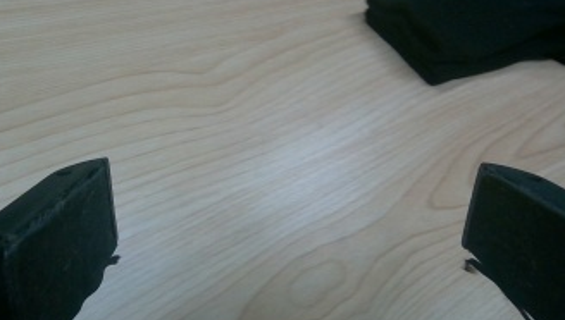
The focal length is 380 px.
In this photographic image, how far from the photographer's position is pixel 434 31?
0.229 m

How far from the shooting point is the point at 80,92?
0.562 feet

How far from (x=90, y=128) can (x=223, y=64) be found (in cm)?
7.8

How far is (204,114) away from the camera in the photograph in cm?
17.7

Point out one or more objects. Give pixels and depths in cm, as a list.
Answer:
- sock [491,23]: 25.2 cm

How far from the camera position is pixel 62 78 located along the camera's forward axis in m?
0.174

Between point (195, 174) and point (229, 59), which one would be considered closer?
point (195, 174)

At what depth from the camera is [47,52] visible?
0.183 m

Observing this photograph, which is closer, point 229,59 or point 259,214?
point 259,214

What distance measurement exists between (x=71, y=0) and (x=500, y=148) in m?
0.255

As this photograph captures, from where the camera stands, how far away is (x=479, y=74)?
24.2 cm

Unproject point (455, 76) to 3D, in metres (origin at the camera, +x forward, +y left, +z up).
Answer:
(0.230, -0.102, 0.050)

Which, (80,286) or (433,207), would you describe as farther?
(433,207)

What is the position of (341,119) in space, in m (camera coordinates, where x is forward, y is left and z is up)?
(0.193, -0.030, 0.020)

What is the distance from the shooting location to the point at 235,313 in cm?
12.4

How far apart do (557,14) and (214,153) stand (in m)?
0.241

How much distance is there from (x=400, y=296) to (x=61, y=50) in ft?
0.647

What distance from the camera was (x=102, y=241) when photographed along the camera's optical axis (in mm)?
84
